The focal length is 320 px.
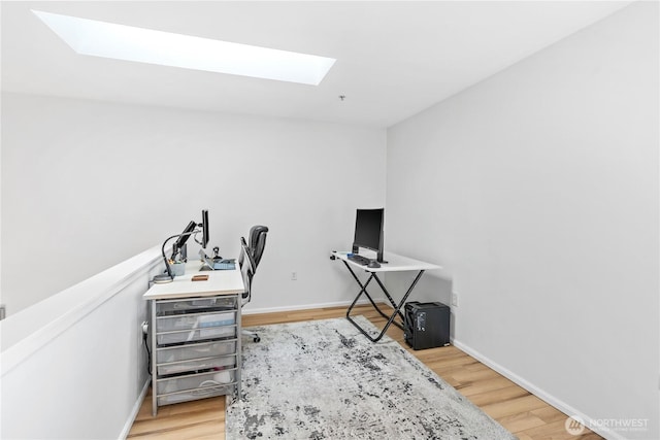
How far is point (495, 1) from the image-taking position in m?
1.74

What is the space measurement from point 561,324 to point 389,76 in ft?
7.36

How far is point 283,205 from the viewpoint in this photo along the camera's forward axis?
162 inches

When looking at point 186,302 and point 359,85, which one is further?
point 359,85

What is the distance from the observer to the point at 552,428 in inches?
76.9

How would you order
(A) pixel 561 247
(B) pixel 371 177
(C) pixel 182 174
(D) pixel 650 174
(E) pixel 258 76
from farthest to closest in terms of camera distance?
(B) pixel 371 177 > (C) pixel 182 174 > (E) pixel 258 76 > (A) pixel 561 247 > (D) pixel 650 174

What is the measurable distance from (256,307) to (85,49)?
118 inches

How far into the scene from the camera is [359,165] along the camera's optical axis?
4.42m

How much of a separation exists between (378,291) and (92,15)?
4014mm

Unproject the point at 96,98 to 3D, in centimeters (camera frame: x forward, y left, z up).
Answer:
(336, 242, 126)

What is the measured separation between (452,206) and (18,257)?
437cm

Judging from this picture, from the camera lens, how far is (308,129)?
4.18 m

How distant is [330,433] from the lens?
6.22 ft

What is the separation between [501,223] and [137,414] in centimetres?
292

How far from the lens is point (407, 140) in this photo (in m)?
4.01

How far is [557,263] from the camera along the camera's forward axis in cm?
218

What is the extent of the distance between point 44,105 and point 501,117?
171 inches

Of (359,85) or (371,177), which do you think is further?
(371,177)

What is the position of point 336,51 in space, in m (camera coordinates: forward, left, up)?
(2.30, -0.05, 1.20)

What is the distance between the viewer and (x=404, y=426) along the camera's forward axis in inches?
77.1

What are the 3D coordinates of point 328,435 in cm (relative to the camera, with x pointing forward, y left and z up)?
(188, 1, -125)

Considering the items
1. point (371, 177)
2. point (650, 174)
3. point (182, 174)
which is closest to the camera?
point (650, 174)

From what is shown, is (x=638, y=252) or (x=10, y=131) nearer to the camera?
(x=638, y=252)
